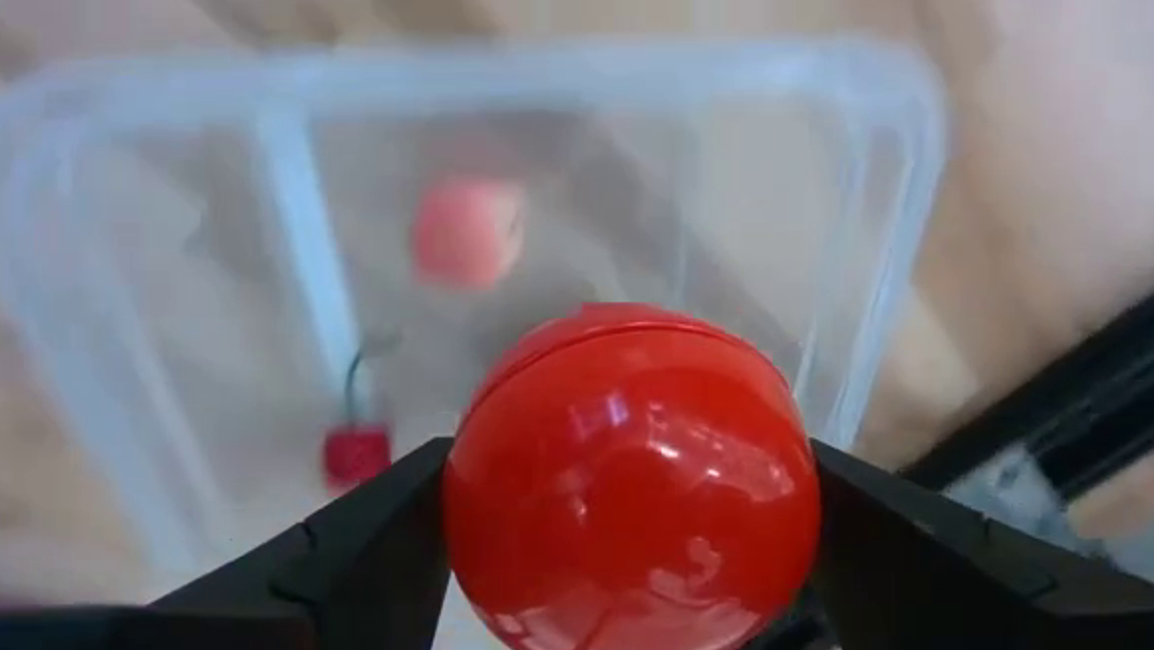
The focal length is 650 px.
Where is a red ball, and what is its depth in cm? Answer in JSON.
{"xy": [628, 487], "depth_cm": 7.9}
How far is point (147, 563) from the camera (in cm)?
23.9
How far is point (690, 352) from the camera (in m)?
0.09
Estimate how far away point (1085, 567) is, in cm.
6.5
